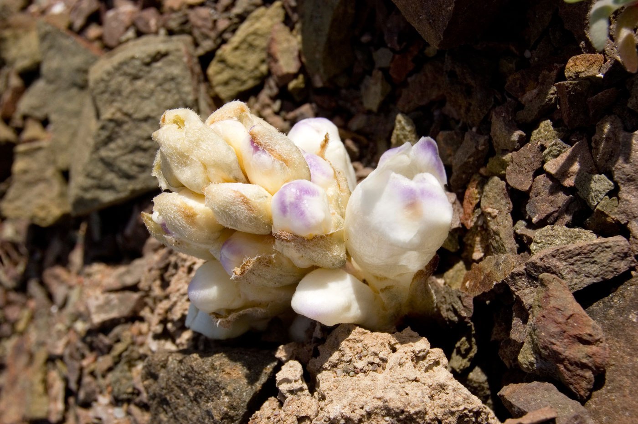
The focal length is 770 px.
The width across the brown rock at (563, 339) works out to 1.8 centimetres.
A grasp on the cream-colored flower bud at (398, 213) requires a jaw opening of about 2.3 centimetres.
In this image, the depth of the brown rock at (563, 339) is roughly 16.3 centimetres.
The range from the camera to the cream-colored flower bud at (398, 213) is 16.8 centimetres.
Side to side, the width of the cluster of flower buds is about 4.9 centimetres.
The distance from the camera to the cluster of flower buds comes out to 17.0 centimetres.
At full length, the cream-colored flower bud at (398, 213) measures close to 3.2 centimetres.
